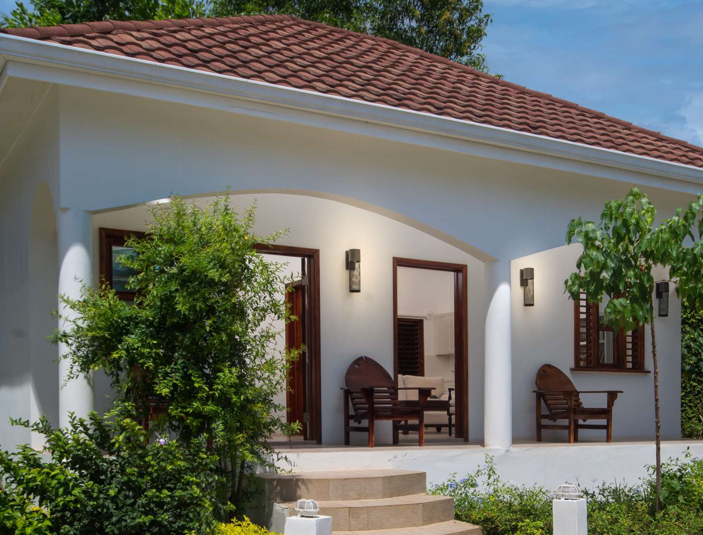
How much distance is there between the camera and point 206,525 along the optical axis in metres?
5.16

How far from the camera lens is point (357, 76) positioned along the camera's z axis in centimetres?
883

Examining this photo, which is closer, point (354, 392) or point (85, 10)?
point (354, 392)

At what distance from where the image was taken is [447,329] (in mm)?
15714

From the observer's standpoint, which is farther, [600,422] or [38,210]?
[600,422]

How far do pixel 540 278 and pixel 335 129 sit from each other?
493 centimetres

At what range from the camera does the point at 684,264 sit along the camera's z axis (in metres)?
7.31

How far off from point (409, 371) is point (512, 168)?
7.65m

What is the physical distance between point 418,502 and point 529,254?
3.31 meters

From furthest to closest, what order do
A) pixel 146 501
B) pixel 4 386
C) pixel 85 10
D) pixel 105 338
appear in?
pixel 85 10 → pixel 4 386 → pixel 105 338 → pixel 146 501

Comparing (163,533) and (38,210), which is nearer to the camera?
(163,533)

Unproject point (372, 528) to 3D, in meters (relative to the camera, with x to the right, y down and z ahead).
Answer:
(0.16, 2.03, 6.87)

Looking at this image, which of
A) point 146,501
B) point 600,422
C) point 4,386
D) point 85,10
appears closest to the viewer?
point 146,501

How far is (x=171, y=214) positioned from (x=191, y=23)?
8.89 ft

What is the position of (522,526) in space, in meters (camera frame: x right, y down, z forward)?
(1.38, 2.09, 7.09)

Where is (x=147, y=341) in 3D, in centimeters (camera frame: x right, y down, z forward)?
(-142, 52, 625)

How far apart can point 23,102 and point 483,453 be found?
5.30 metres

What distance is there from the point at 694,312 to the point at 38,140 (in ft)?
31.8

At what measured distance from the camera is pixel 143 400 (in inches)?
256

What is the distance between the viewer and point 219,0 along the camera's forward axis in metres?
24.4

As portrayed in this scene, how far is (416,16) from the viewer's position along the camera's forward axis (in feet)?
76.1

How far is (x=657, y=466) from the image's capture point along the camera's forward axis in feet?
24.8

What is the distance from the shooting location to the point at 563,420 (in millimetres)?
11291
